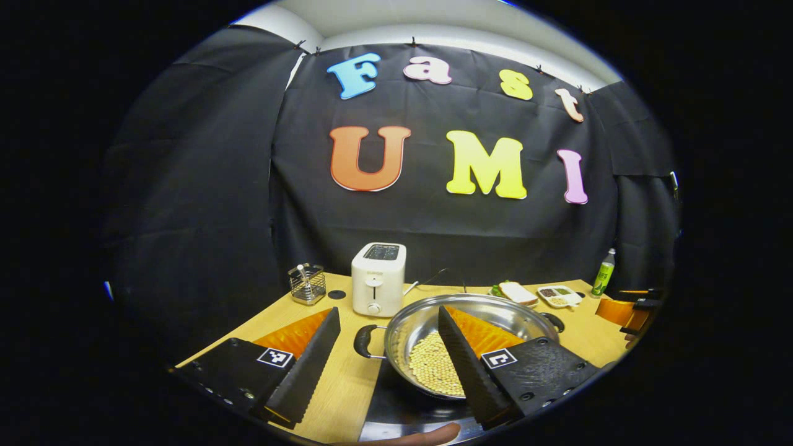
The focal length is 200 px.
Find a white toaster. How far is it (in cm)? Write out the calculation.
Pixel: (378, 262)
Edges: (352, 277), (404, 281)
Span in pixels = sqrt((404 - 352)^2 + (281 - 277)^2) = 52 px
Real span ≈ 11.8 cm
Depth = focal length * real span / span in pixels = 200 * 11.8 / 52 = 45.4 cm
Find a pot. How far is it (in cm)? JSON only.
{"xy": [477, 305], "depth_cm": 36.0}
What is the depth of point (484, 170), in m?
0.707
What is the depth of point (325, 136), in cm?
71.3
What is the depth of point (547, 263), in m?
0.697
